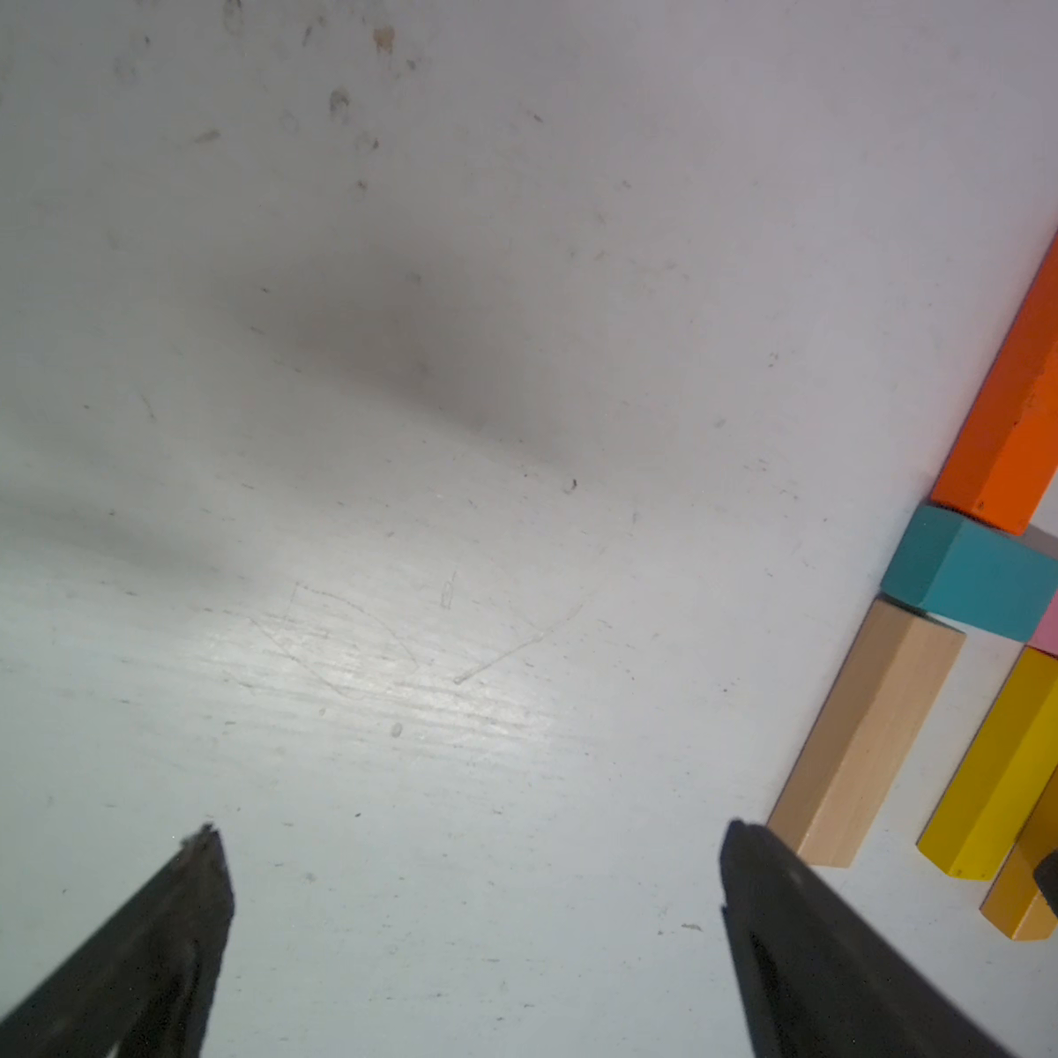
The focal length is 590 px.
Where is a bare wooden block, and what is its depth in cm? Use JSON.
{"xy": [904, 651], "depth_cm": 18.7}
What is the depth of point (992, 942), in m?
0.28
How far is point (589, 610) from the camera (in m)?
0.16
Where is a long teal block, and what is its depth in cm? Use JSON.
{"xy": [963, 570], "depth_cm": 18.2}
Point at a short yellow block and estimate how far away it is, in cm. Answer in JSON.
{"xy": [1039, 711], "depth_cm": 22.1}
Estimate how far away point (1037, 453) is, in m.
0.18
